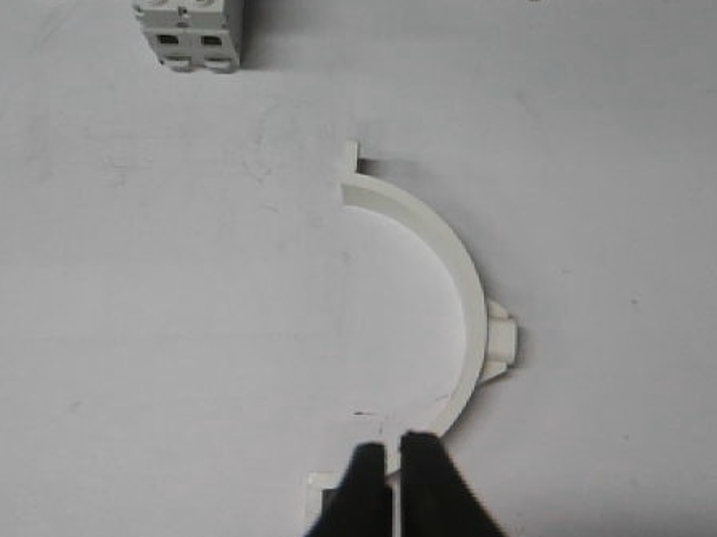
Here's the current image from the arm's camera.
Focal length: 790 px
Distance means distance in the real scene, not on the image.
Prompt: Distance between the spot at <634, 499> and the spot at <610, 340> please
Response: about 6.1 cm

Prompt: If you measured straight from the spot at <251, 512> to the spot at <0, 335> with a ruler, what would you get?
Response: about 12.1 cm

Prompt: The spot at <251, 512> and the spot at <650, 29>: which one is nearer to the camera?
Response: the spot at <251, 512>

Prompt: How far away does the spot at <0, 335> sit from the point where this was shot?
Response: about 31.6 cm

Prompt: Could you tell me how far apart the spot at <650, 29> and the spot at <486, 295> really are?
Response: about 14.9 cm

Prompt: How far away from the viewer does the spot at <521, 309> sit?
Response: about 31.8 cm

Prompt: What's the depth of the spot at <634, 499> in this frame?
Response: about 29.3 cm

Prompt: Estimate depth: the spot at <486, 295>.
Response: about 32.0 cm

